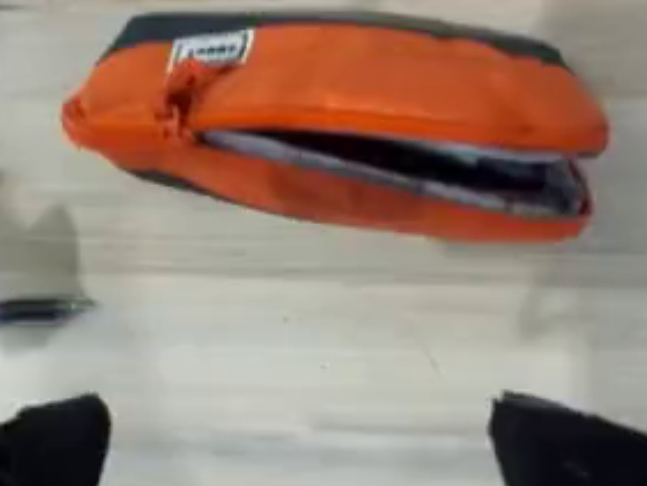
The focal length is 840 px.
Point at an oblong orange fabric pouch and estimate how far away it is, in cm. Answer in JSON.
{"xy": [383, 120], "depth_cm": 30.5}
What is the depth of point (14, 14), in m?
0.413
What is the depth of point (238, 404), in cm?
48.1
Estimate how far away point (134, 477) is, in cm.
51.4
